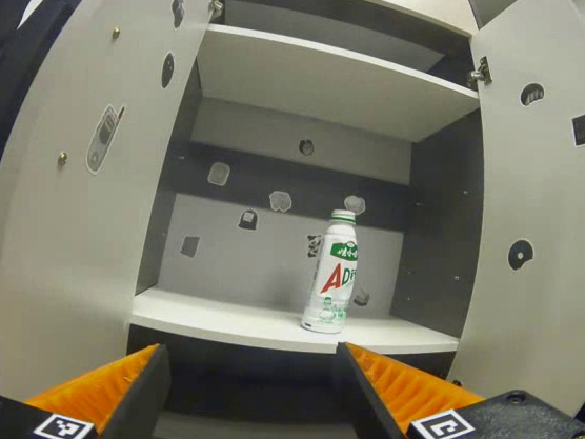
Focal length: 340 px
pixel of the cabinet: (320,82)
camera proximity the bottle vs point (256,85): the bottle
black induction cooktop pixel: black induction cooktop not visible
